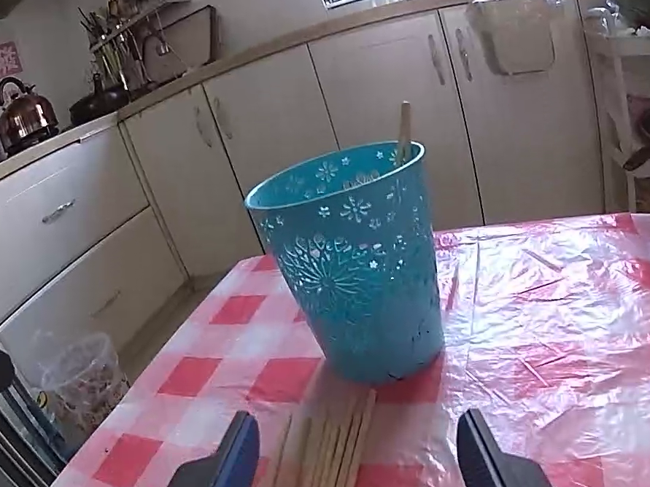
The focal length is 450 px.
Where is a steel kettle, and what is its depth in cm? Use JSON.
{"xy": [28, 120], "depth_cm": 114.7}
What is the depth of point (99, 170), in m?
1.251
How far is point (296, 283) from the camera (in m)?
0.306
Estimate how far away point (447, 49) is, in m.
1.008
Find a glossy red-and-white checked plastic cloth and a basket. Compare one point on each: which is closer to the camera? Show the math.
Glossy red-and-white checked plastic cloth: pixel (583, 351), depth ≈ 30.3 cm
Basket: pixel (344, 222), depth ≈ 26.3 cm
Comparison: 26.3 < 30.3
Answer: basket
